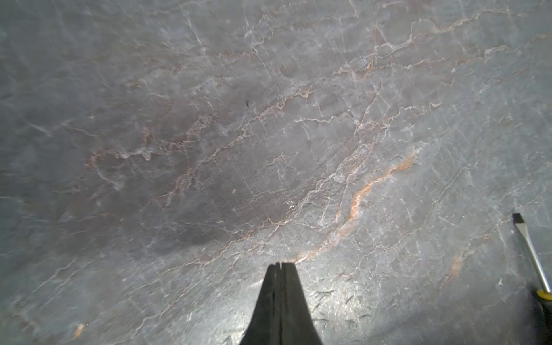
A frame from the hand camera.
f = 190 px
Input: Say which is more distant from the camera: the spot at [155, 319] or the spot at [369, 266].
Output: the spot at [369, 266]
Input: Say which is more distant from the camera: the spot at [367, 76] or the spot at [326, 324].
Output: the spot at [367, 76]
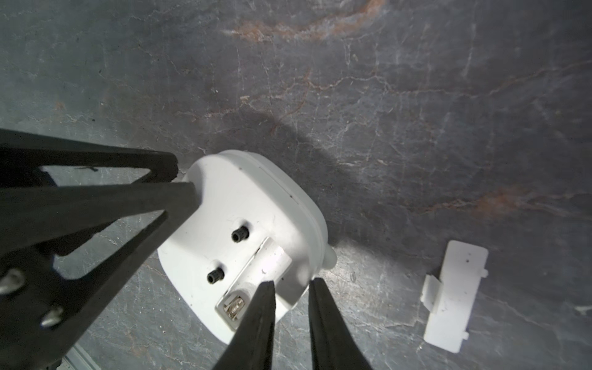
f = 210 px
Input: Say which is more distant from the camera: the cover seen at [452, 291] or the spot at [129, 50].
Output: the spot at [129, 50]
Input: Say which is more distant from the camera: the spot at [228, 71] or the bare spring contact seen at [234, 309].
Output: the spot at [228, 71]
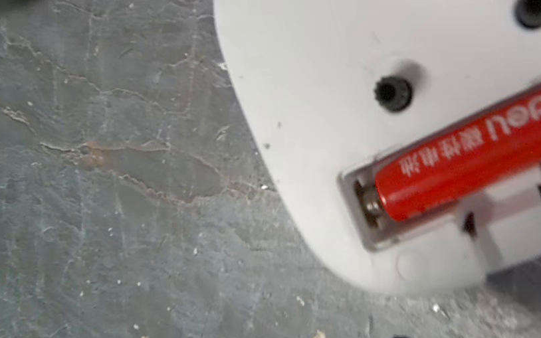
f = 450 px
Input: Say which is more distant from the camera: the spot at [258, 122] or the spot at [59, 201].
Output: the spot at [59, 201]
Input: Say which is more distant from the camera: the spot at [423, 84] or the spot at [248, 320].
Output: the spot at [248, 320]
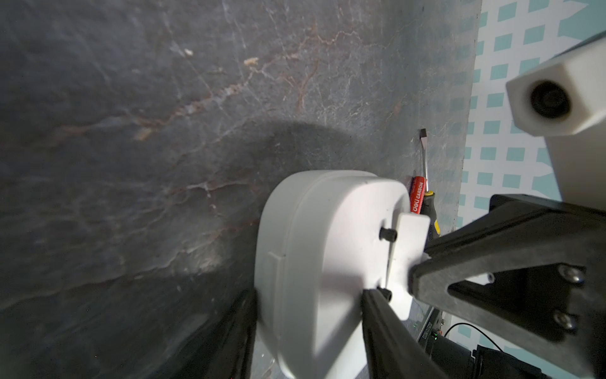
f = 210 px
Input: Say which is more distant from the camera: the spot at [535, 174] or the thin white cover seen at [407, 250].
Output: the spot at [535, 174]
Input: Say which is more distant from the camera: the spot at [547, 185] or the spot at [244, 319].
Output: the spot at [547, 185]
